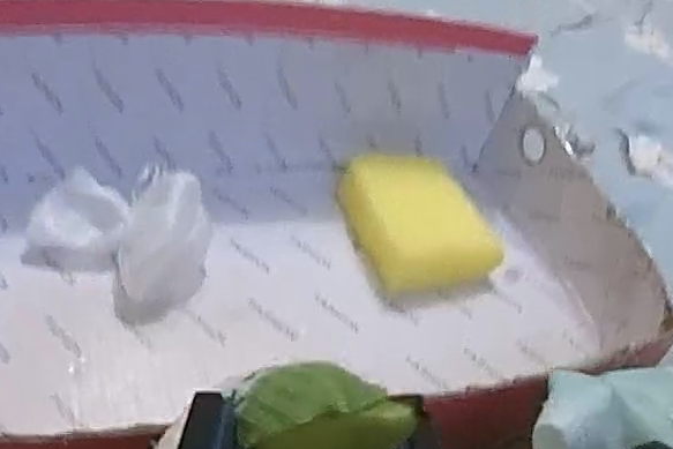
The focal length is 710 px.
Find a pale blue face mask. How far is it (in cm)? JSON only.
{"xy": [584, 428], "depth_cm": 15.4}
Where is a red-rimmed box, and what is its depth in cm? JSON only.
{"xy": [215, 13], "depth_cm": 27.8}
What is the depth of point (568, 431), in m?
0.151
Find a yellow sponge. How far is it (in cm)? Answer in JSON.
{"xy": [418, 225], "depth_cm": 30.0}
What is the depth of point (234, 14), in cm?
28.1
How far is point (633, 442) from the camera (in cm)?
16.2
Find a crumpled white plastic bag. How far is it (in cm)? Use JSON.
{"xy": [134, 232], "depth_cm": 26.3}
